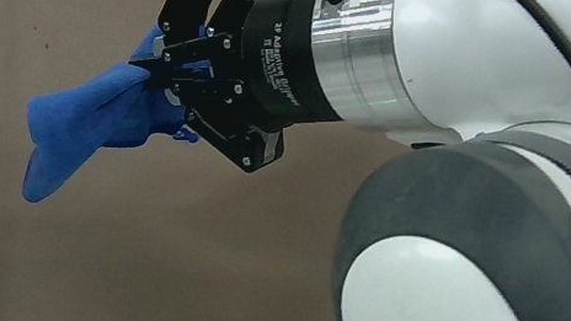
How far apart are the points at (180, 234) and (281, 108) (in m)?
0.446
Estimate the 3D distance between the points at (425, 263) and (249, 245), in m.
0.592
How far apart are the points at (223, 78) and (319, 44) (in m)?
0.115
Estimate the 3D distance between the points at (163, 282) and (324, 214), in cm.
17.6
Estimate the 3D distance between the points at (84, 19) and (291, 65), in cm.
52.4
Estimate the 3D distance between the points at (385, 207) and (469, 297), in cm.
4.2
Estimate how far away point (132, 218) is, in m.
0.845
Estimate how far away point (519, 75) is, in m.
0.325
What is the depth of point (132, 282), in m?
0.842
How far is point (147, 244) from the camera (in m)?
0.844
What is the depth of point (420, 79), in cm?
35.5
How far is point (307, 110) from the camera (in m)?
0.424
